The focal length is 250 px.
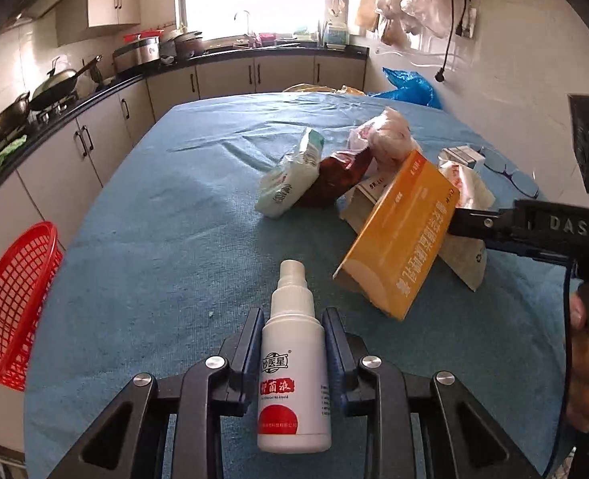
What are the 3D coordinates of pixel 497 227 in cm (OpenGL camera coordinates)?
(12.0, 0.9, -10.8)

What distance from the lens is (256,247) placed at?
0.167 meters

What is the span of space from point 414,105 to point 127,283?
26.70 inches

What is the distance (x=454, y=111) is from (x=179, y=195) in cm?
87.6

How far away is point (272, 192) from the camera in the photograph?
169mm

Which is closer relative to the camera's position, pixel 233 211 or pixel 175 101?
pixel 233 211

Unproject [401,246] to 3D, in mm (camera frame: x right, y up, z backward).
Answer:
(55, -3, -117)

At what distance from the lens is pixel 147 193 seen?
21.2cm

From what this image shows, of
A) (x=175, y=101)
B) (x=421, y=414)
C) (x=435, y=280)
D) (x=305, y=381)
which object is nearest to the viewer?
(x=421, y=414)

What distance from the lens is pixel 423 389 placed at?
0.206 ft

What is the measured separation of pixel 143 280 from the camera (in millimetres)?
143

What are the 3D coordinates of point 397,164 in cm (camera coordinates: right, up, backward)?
(6.7, 5.0, -14.7)

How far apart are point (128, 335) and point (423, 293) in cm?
18.8

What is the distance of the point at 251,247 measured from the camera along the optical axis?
167mm

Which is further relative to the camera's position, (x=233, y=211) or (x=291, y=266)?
(x=233, y=211)

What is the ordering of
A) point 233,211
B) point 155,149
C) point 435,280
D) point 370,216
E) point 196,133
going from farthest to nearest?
point 196,133 > point 155,149 > point 233,211 > point 435,280 > point 370,216

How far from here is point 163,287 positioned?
14.1 centimetres

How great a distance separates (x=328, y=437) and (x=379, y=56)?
1.573 m

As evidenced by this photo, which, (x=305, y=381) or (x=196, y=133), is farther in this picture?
(x=196, y=133)

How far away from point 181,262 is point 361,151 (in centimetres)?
14.3

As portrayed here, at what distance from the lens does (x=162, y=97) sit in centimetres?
126.1

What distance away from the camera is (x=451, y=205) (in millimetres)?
135

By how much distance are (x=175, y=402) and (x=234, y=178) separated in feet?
0.669
